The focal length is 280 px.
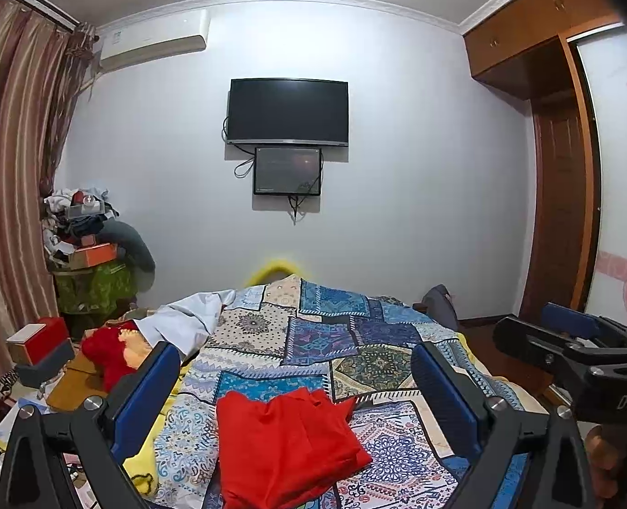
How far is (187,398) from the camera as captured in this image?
46.7 centimetres

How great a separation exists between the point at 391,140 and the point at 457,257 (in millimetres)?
1003

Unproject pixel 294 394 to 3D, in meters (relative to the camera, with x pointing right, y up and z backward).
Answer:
(-0.035, -0.285, -0.515)

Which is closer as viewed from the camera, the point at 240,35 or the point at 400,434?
the point at 400,434

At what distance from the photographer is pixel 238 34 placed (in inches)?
56.72

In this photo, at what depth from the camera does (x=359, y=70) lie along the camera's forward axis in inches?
62.77

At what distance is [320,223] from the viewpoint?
5.824 ft

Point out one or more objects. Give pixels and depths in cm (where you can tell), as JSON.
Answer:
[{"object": "red plush toy", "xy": [109, 354], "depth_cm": 51.9}, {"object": "white cloth", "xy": [186, 313]}, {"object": "red garment", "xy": [286, 449], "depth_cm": 38.3}, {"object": "patchwork bedspread", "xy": [340, 336], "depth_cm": 81.1}, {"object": "wooden wardrobe", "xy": [562, 200]}]

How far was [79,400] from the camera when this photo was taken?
439 millimetres

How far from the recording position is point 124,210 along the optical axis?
5.203 ft

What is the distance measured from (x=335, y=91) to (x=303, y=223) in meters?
0.897

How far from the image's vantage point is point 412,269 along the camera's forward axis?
1.914 metres

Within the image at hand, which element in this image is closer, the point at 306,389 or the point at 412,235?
the point at 306,389

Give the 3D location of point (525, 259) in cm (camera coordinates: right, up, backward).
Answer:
(195.7, -2.2, -200.9)

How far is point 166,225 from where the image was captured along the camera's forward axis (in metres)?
1.652

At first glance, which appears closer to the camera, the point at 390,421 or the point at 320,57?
the point at 390,421

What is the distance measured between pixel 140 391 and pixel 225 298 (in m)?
1.008

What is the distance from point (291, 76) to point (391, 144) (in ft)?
2.637
